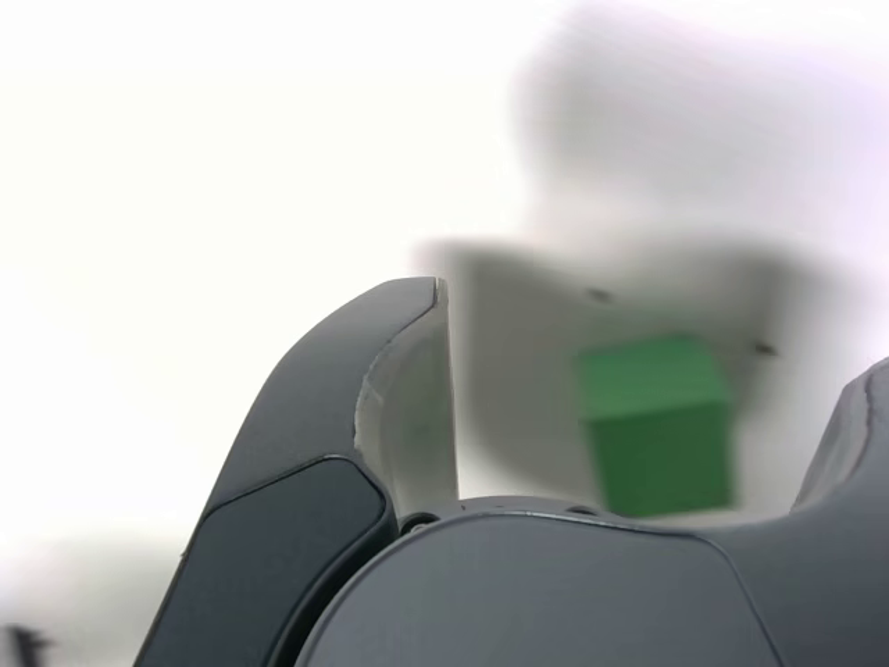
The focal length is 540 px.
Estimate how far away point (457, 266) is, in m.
0.18
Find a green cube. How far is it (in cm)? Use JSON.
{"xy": [656, 399], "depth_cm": 16.3}
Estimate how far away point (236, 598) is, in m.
0.06
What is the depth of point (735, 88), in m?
0.15
